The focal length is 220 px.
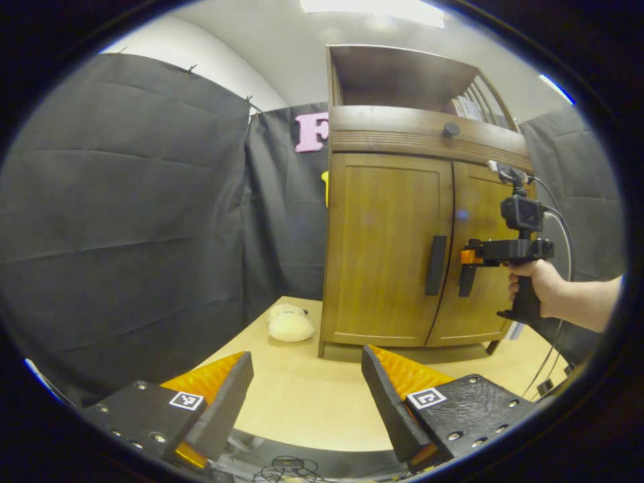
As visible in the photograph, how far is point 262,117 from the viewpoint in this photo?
4.017ft

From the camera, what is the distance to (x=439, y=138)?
371mm

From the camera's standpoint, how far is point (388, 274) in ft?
1.459

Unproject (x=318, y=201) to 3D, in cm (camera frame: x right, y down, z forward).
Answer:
(-1.7, -24.3, 113.1)

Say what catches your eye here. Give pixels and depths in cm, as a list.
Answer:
- desk [308, 402]: 36.9 cm
- shoe cabinet [401, 134]: 39.2 cm

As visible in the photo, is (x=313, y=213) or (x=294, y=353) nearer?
(x=294, y=353)

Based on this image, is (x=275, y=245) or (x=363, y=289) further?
(x=275, y=245)

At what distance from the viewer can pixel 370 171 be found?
421 mm

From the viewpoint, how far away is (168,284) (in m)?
0.781

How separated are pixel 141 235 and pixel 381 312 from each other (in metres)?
0.935

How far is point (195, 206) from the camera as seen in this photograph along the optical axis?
92.0 cm

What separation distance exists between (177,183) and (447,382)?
44.11 inches

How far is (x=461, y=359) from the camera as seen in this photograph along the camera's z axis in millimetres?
447

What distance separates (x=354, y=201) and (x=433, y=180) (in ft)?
0.593

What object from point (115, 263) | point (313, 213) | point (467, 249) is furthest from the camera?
point (313, 213)

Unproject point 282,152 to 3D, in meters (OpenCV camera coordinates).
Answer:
(-0.225, -0.614, 1.183)

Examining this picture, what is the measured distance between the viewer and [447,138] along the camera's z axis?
14.40 inches

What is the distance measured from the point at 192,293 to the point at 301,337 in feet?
2.121
